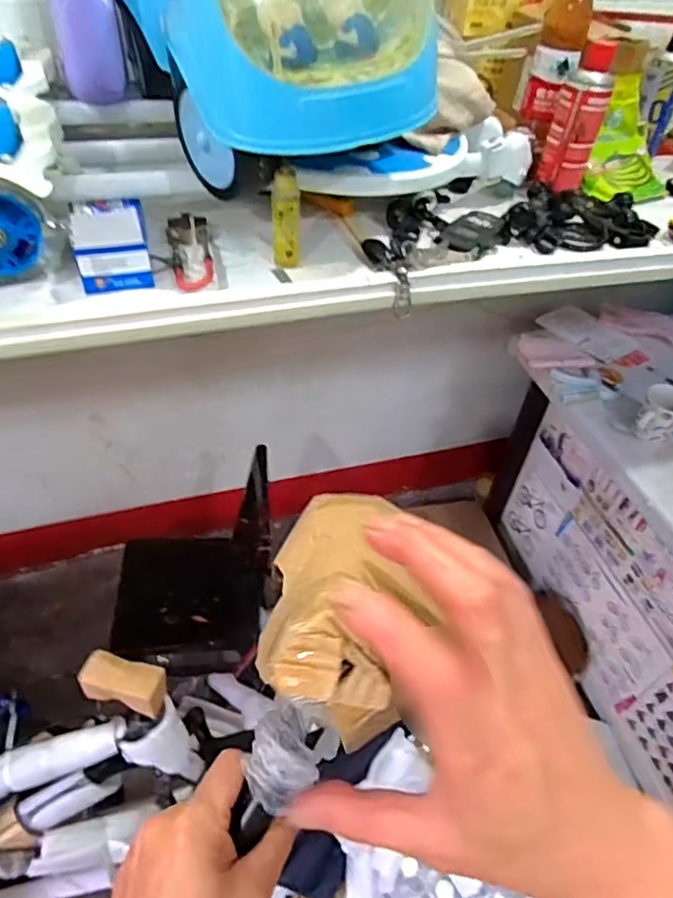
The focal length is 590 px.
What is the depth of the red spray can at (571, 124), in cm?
80.7
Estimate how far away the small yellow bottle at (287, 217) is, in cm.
64.1
